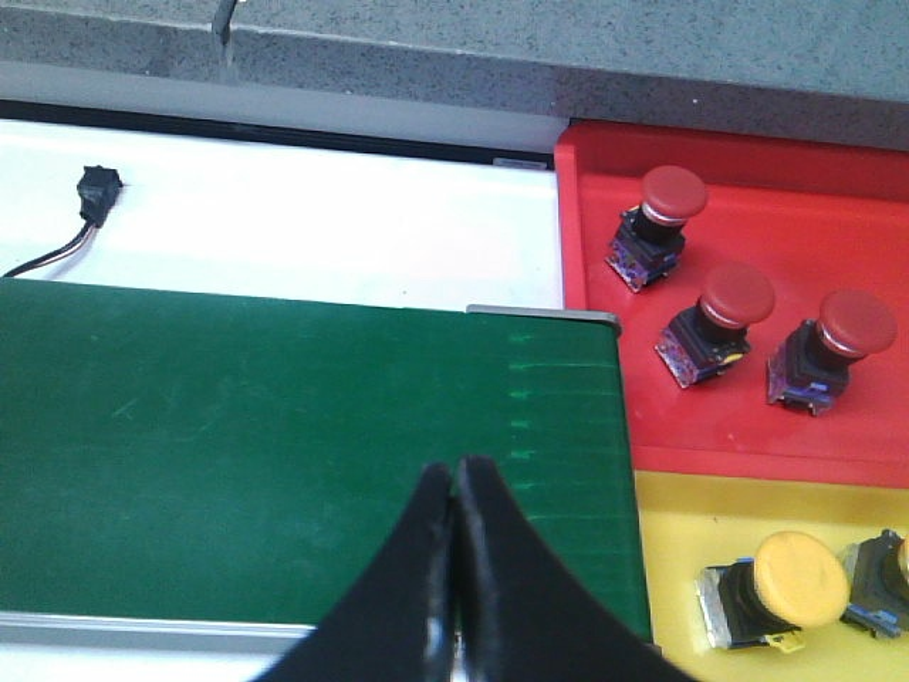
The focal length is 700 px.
**Question:** Quick one: tapping the green conveyor belt near column 213, row 455 to move it nearer the yellow button near column 800, row 578. left or right side, as seen in the image?
**Answer:** left

**Question:** As a shutter curtain closes across the frame starting from the left, which is hidden last, the yellow button near column 800, row 578 or the green conveyor belt near column 213, row 455?
**Answer:** the yellow button

**Question:** Taking image rows numbered from the top, is the row of the yellow button near column 800, row 578 minus the row of the red button near column 673, row 191 positive or negative?
**Answer:** positive

**Question:** Say the red button near column 673, row 191 is blown leftward. Does it drift toward the middle or the edge of the image?
**Answer:** the middle

